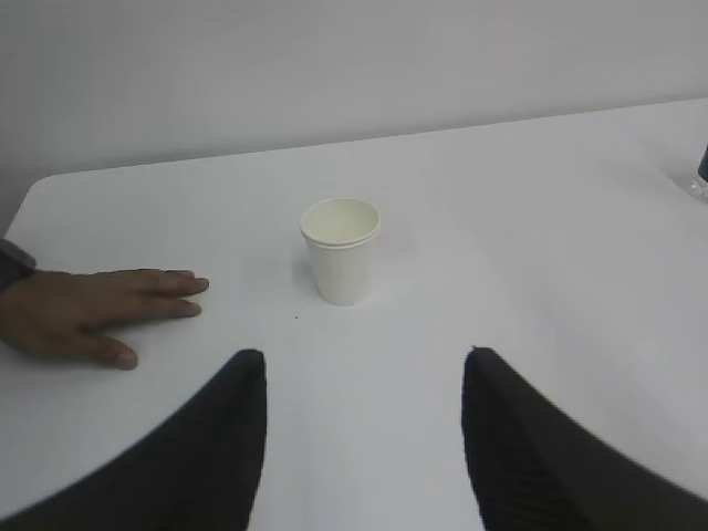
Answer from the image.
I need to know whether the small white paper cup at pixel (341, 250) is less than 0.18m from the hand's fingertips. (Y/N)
N.

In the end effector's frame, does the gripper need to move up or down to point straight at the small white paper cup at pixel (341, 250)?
Down.

